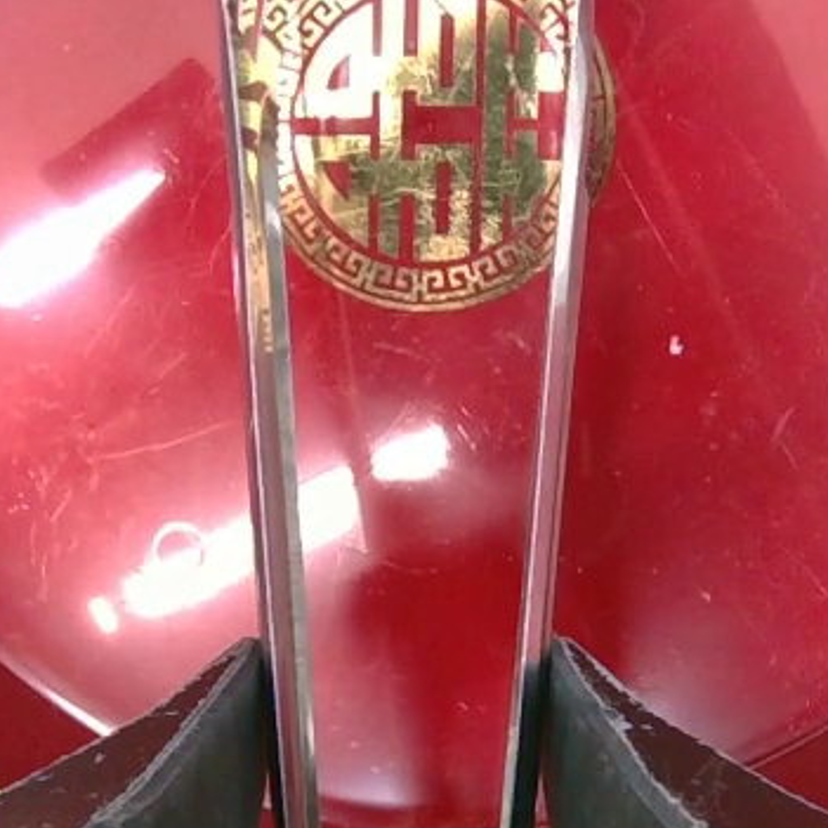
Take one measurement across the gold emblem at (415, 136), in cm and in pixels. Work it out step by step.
Real size ≈ 5.4 cm
Endpoints: (279, 136), (560, 136)
Size in pixels = 560 − 279 = 281 px
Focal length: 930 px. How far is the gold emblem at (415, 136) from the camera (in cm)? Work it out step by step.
Depth = focal length × real size ÷ size in pixels = 930 × 5.4 ÷ 281 = 17.9 cm
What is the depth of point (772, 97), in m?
0.171
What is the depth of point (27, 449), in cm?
18.9
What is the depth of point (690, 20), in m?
0.171
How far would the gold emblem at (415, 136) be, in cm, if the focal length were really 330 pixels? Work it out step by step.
Depth = focal length × real size ÷ size in pixels = 330 × 5.4 ÷ 281 = 6.3 cm
